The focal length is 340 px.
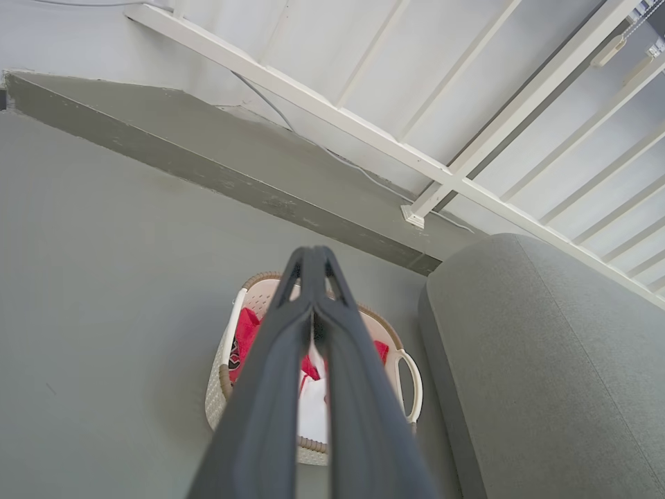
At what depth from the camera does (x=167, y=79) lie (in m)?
0.779

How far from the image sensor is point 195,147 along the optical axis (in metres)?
0.700

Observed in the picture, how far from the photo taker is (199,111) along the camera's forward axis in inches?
31.78

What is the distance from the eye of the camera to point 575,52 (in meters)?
0.758

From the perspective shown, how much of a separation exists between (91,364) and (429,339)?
2.027 ft

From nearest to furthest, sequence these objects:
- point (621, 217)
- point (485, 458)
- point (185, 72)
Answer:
point (485, 458) → point (185, 72) → point (621, 217)

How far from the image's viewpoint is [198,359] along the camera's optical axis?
0.510m

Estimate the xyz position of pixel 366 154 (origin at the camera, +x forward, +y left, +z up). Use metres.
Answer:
(1.112, -0.109, 0.312)

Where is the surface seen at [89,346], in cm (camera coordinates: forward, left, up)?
(43.3, 33.4, -13.4)

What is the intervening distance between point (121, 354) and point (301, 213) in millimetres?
494

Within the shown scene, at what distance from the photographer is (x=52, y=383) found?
38.4 centimetres

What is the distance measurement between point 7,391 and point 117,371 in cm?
12.1

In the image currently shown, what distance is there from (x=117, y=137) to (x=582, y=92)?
1226mm

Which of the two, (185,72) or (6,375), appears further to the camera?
(185,72)

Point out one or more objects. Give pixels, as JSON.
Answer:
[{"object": "basket", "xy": [404, 368]}]

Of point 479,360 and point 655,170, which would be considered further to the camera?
point 655,170

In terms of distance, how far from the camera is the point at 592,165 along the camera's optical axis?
3.589ft

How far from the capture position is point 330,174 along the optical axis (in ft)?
3.163
